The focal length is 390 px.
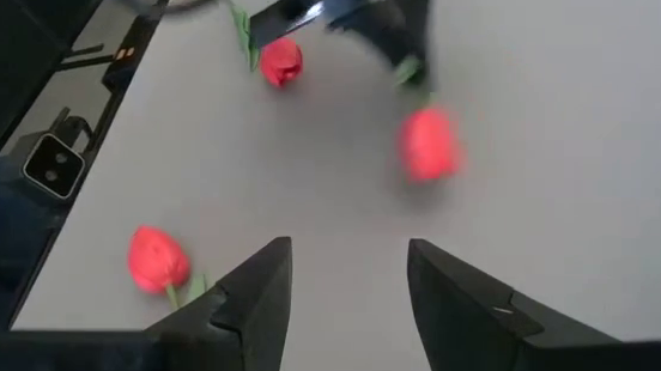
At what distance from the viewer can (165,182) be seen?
0.305 m

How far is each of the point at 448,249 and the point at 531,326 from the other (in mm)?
171

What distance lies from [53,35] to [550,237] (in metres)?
2.485

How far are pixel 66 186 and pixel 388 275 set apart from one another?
272 millimetres

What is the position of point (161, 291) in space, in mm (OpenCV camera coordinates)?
(-107, 67, 238)

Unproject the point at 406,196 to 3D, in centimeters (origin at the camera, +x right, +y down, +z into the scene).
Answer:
(4.9, 0.7, 25.4)

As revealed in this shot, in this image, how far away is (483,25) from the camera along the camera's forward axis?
325 mm

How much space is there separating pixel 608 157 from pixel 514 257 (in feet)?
0.298

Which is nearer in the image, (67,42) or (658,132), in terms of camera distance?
(658,132)

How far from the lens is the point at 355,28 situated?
0.788ft

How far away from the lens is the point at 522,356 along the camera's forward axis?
0.192 feet

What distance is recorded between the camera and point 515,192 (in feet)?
0.786

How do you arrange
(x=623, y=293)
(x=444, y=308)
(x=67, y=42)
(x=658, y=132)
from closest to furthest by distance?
(x=444, y=308) < (x=623, y=293) < (x=658, y=132) < (x=67, y=42)

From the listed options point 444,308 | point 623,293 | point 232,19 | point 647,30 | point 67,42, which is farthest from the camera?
point 67,42

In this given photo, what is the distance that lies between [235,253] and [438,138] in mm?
149

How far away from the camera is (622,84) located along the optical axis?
0.871 feet

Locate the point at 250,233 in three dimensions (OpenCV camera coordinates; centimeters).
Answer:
(-5.5, 3.3, 26.3)

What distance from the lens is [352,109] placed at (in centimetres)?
30.5

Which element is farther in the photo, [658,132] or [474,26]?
[474,26]

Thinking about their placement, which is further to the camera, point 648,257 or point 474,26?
point 474,26

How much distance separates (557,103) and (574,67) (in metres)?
0.038

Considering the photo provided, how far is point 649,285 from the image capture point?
0.648ft

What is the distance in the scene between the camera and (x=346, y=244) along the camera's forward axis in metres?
0.244
